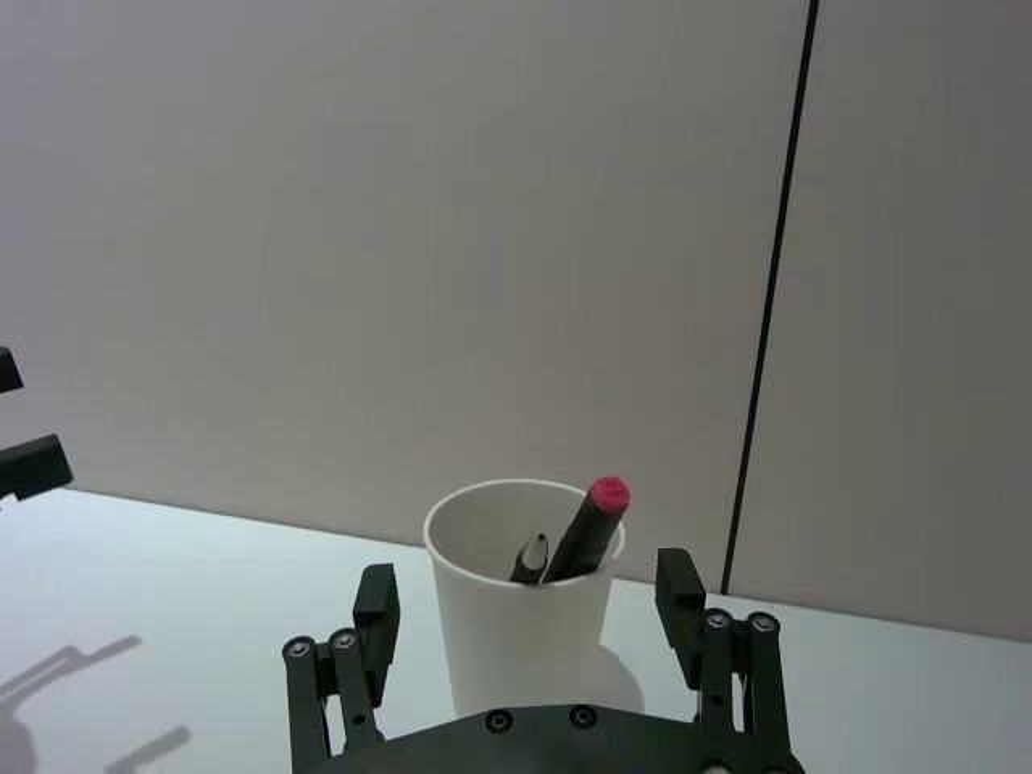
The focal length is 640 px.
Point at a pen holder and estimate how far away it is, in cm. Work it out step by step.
Location: (521, 644)
Opposite edges: (439, 603), (610, 581)
Span in pixels = sqrt((610 - 439)^2 + (603 - 581)^2) = 172 px
True span: about 7.4 cm
Depth = focal length * true span / span in pixels = 640 * 7.4 / 172 = 27.5 cm
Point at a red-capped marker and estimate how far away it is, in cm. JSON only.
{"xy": [586, 540], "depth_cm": 24.0}
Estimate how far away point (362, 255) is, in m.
0.400
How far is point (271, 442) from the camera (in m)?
0.471
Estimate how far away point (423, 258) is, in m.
0.390
